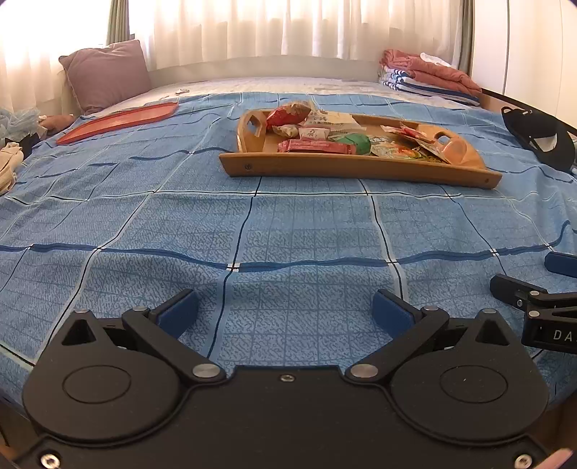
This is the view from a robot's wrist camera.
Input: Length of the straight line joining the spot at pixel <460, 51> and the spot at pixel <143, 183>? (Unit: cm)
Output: 208.0 cm
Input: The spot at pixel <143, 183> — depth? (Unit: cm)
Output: 27.2 cm
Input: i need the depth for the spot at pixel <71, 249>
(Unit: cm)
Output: 16.4 cm
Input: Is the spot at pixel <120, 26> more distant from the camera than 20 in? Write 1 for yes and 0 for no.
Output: 1
